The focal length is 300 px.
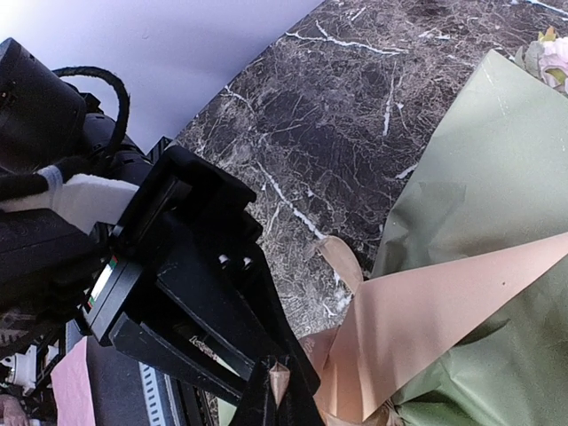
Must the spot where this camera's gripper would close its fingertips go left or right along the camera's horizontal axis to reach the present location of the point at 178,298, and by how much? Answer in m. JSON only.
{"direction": "left", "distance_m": 0.035}

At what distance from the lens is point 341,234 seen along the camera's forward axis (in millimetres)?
283

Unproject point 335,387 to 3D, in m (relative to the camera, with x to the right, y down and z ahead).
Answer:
(0.028, 0.081, 0.124)

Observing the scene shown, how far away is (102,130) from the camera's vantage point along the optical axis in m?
0.160

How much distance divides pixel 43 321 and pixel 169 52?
59.4 centimetres

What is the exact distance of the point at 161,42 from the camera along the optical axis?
502mm

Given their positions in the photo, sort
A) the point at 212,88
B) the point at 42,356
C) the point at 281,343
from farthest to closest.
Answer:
1. the point at 42,356
2. the point at 212,88
3. the point at 281,343

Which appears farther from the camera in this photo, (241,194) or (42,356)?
(42,356)

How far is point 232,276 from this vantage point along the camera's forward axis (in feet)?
0.425

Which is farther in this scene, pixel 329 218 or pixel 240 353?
pixel 329 218

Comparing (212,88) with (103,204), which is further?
(212,88)

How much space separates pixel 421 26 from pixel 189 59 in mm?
433

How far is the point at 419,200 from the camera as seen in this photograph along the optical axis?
18.9cm

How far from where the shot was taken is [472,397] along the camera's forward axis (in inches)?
4.89

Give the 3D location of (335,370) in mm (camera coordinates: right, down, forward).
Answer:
(28, 74, 130)

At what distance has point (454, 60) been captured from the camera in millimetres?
273

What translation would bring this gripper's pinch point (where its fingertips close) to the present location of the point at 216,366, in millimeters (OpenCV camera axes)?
(-23, 7, 12)

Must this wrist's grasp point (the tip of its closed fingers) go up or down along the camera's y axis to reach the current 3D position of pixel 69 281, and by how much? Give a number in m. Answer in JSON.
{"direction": "up", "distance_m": 0.034}

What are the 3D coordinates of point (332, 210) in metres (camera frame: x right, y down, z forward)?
(0.056, -0.003, 0.301)

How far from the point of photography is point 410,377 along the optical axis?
91mm

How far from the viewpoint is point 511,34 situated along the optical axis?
0.234 m

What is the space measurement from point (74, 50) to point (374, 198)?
62.0 cm

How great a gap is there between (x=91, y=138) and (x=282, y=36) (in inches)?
19.44

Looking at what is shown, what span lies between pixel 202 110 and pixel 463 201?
53.8 cm

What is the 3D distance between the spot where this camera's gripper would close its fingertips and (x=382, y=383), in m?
0.044

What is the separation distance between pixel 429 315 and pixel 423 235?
0.295ft

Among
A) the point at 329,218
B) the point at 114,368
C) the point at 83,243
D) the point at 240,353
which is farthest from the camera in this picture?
the point at 114,368
